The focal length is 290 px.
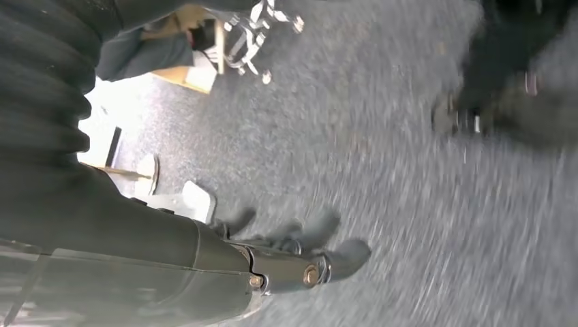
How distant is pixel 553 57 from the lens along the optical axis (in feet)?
1.515

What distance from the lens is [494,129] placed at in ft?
1.674

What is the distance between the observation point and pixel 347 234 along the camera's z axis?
0.720 m

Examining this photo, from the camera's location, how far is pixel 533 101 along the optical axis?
0.473 meters

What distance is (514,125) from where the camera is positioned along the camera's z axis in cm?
48.8

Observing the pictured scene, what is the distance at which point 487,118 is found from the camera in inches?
20.53
